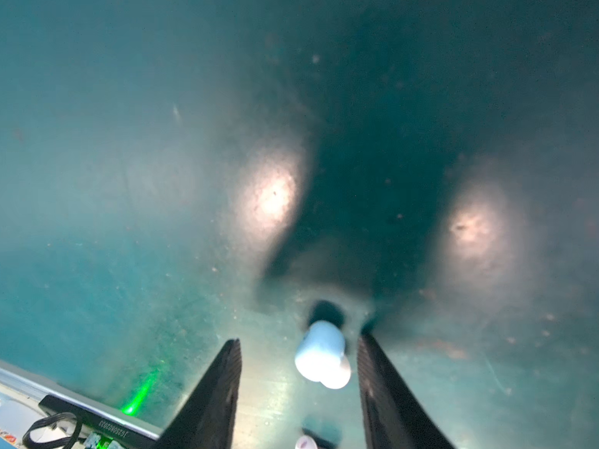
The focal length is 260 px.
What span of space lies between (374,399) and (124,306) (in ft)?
0.424

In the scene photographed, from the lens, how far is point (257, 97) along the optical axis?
0.063 meters

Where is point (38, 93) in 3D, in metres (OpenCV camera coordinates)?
(-0.087, -0.041, 0.080)

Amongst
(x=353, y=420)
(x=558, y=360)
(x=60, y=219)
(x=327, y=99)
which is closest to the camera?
(x=327, y=99)

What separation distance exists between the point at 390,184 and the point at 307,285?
0.045 metres

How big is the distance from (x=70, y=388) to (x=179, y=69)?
320 millimetres

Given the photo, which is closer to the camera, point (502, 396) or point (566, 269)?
point (566, 269)

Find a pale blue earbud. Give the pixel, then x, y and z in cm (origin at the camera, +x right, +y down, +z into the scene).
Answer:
[322,354], at (0.7, 4.1, 9.0)

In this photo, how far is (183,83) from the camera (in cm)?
6.6

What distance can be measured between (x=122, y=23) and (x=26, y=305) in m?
0.208

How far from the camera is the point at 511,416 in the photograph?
0.101 m

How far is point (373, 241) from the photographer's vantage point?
0.077m

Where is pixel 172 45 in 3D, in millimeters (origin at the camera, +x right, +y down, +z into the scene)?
(-32, -42, 62)

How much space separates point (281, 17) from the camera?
0.175 ft

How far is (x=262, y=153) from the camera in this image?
0.233 ft

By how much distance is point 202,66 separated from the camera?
6.3 centimetres

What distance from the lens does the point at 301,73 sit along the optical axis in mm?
58

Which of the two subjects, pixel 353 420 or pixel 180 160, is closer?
pixel 180 160
